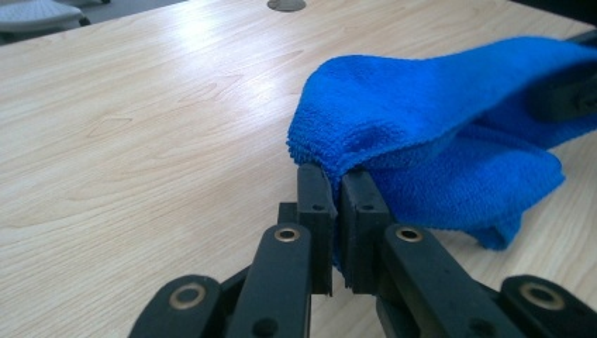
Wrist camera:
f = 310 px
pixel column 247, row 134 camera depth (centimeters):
22
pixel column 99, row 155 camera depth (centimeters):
21
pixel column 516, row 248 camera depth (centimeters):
17
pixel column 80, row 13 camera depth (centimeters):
148
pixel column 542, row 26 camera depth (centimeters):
36
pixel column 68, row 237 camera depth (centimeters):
17
